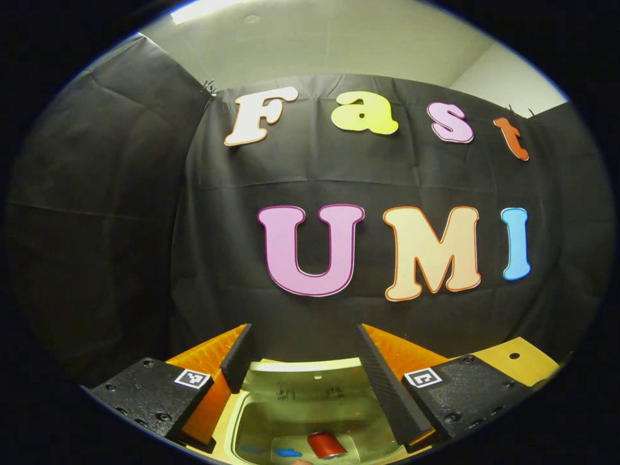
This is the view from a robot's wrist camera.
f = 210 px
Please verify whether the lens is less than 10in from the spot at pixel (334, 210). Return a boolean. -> false
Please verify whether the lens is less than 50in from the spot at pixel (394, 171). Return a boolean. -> true
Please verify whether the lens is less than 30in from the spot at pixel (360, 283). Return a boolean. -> true
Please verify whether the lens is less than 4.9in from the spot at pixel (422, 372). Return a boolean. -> true
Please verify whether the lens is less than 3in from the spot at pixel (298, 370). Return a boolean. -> false
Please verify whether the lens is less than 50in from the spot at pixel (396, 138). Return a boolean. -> true
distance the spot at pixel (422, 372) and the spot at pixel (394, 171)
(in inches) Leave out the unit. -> 23.7
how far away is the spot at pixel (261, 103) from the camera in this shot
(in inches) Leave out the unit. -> 25.0
